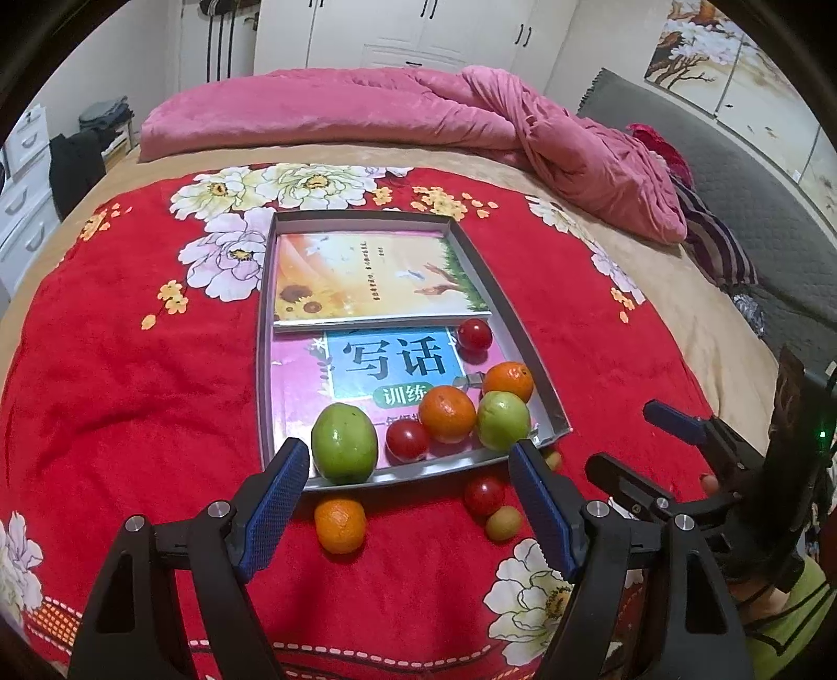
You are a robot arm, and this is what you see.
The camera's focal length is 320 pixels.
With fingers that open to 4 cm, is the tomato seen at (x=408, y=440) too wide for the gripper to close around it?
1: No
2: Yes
1
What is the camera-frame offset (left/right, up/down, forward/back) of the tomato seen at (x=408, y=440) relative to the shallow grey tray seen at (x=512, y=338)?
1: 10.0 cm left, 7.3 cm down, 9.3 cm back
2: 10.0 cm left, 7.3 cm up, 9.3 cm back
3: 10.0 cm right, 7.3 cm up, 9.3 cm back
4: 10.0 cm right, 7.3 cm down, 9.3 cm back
1
